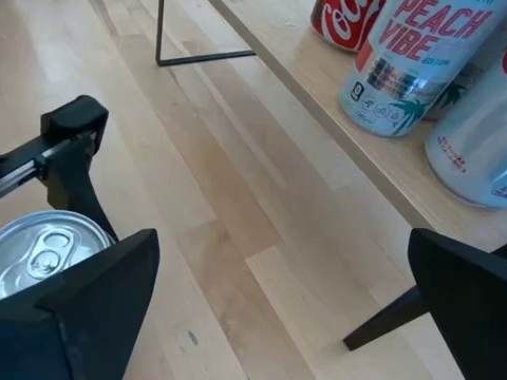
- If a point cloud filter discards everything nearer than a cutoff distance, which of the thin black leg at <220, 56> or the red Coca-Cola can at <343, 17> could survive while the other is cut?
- The thin black leg.
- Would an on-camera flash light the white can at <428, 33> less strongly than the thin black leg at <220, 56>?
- No.
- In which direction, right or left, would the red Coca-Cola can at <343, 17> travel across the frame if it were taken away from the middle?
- Right.
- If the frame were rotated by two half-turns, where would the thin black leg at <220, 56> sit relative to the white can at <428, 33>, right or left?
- Left.
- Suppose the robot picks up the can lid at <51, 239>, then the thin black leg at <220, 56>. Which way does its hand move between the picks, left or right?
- Right.
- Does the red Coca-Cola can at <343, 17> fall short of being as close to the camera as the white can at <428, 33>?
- Yes.
